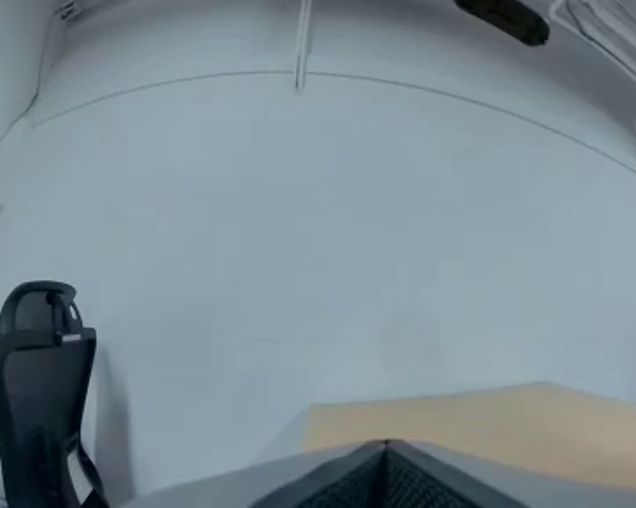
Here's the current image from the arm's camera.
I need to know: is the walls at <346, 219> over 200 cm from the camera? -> no
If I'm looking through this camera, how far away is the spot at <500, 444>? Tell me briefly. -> Looks like 38 cm.
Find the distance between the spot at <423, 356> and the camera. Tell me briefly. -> Looks like 80 cm.
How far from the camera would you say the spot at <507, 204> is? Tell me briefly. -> 93 cm.
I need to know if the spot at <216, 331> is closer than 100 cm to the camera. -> yes
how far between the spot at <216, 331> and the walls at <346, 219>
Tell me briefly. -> Roughly 57 cm.
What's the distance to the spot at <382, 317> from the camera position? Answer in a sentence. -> The depth is 84 cm.
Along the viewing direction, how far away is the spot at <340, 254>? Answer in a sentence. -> The spot at <340, 254> sits about 89 cm away.
